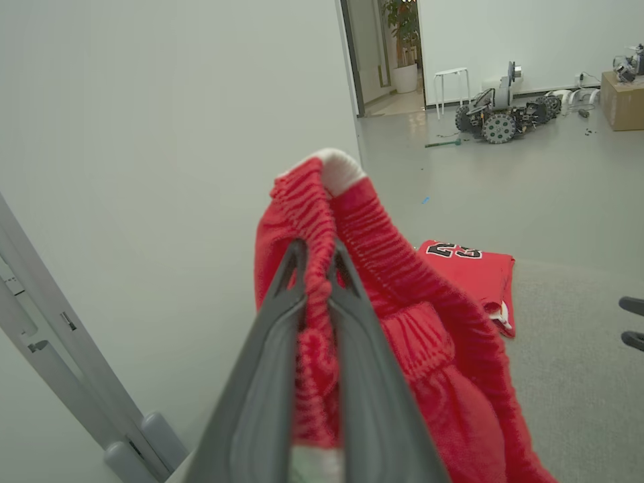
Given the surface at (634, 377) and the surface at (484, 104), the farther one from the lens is the surface at (484, 104).
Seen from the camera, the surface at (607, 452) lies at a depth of 0.317 meters.
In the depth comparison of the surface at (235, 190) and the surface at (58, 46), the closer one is the surface at (58, 46).
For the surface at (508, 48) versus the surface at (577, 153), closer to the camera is the surface at (577, 153).
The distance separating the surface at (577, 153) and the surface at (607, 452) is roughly 2.447 meters.
